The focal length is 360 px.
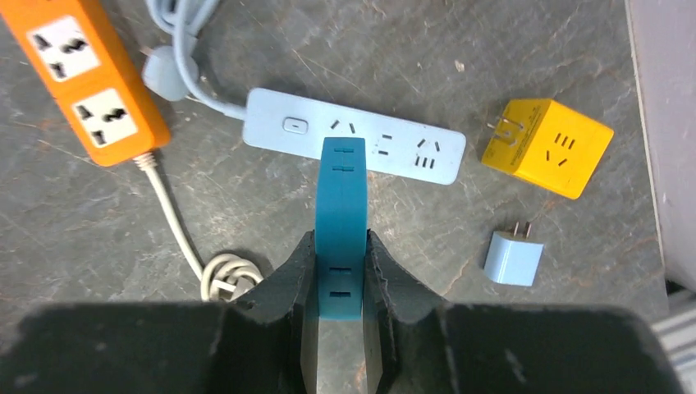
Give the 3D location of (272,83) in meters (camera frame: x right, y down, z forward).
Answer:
(-0.059, -0.093, 0.285)

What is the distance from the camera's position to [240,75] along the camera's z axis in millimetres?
281

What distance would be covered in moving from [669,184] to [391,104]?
28.7 centimetres

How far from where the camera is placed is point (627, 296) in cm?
37.1

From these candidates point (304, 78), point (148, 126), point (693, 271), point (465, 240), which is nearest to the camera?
point (148, 126)

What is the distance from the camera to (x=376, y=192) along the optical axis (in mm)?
317

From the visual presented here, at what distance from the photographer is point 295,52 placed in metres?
0.281

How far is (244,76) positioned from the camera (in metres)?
0.282

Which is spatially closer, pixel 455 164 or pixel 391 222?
pixel 455 164

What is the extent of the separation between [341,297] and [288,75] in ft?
0.707

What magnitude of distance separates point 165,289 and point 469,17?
0.352 meters

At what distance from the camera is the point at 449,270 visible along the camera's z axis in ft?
1.126

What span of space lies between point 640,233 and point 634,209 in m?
0.028

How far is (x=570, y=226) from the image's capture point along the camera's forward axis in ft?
1.127

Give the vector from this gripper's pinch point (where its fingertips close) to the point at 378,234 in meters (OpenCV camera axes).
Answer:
(0.031, 0.016, 0.177)

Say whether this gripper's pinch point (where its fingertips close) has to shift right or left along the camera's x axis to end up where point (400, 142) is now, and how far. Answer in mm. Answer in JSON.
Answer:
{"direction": "right", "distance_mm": 45}

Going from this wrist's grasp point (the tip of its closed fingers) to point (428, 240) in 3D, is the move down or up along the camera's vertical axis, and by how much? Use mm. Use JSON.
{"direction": "down", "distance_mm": 23}

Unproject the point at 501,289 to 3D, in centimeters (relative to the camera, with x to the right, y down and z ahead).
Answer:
(15.5, 9.1, 35.4)

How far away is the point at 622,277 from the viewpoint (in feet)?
1.196

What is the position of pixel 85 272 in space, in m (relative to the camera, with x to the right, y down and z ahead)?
(-0.230, 0.065, 0.311)

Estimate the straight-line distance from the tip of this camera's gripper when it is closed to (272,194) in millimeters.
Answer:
172

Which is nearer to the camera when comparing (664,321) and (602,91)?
(602,91)

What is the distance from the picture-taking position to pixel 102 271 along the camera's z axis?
1.022 ft

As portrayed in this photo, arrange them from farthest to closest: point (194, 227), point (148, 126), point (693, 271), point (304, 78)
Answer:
point (693, 271), point (194, 227), point (304, 78), point (148, 126)

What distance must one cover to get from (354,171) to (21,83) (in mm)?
299

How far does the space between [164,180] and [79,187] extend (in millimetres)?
70

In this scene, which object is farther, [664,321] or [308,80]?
[664,321]
